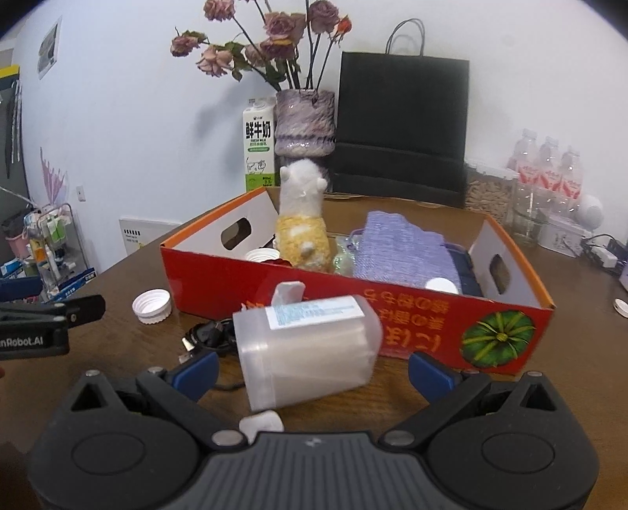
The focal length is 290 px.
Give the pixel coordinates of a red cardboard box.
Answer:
(412, 314)

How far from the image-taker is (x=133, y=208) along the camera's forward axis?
1010 millimetres

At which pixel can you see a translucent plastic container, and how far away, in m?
(310,349), 0.159 m

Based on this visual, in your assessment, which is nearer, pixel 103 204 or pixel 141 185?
pixel 141 185

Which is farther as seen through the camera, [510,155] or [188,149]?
[188,149]

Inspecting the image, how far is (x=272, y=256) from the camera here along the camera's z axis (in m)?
0.341

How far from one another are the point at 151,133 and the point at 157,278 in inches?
31.02

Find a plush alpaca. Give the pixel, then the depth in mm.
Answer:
(300, 232), 300 mm

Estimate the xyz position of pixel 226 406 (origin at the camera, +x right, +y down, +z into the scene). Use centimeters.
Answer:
(-6.1, 8.5, 18.3)

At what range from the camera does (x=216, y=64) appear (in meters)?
0.418

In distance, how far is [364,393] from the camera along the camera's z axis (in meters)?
0.196

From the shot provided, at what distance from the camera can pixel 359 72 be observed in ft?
1.483

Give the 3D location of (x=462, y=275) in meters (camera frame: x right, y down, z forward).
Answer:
(0.139, -0.007, 0.250)

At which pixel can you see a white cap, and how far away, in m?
[152,306], 0.251 m

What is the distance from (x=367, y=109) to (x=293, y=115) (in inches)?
5.87

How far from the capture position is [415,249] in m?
0.264

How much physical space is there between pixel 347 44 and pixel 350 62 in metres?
0.127

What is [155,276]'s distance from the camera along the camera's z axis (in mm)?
337

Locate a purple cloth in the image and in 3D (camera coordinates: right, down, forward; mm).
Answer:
[404, 251], at (83, -29, 260)

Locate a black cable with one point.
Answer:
[208, 334]

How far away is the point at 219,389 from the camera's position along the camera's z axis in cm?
19.5

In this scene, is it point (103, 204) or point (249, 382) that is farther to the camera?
point (103, 204)

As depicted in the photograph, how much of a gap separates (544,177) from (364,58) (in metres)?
0.445
